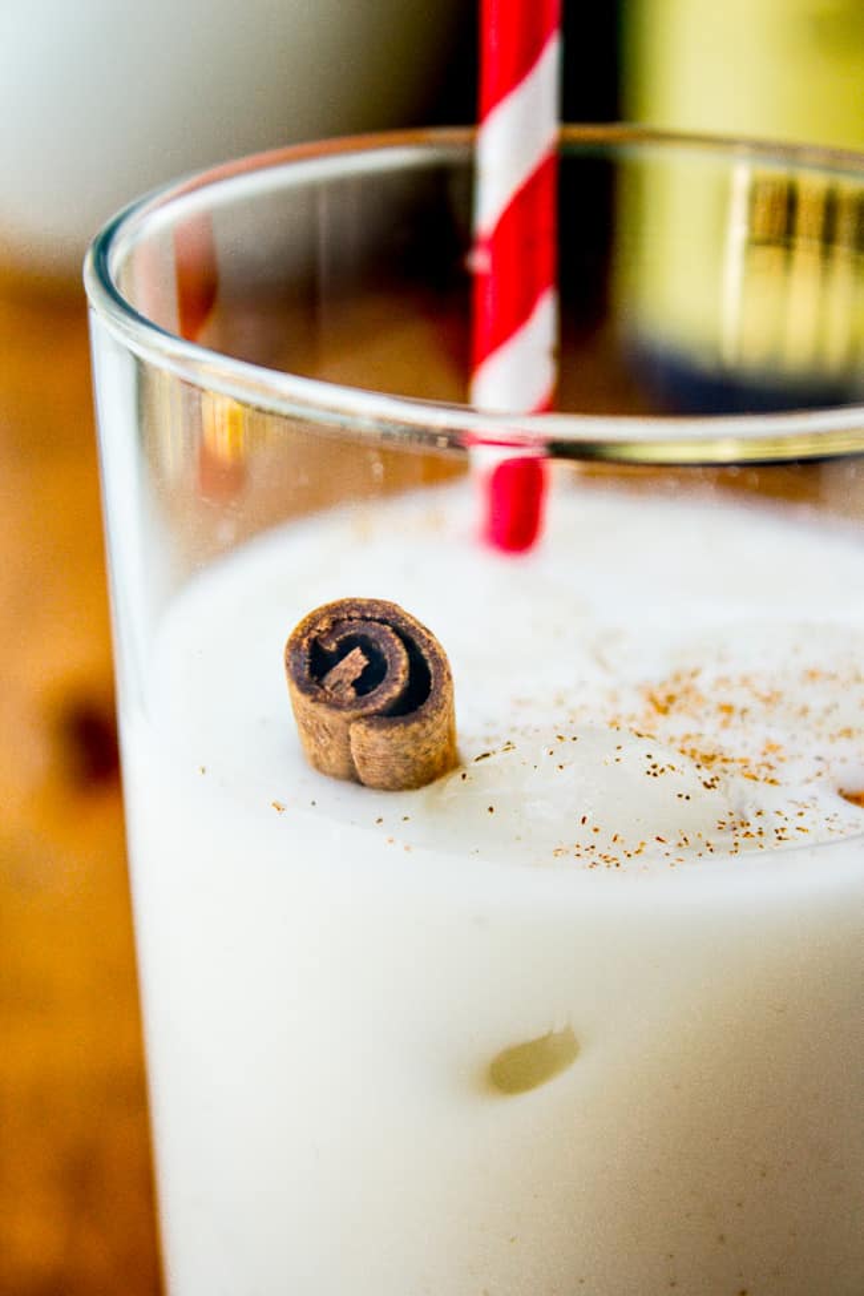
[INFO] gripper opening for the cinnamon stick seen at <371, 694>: 0.5 inches
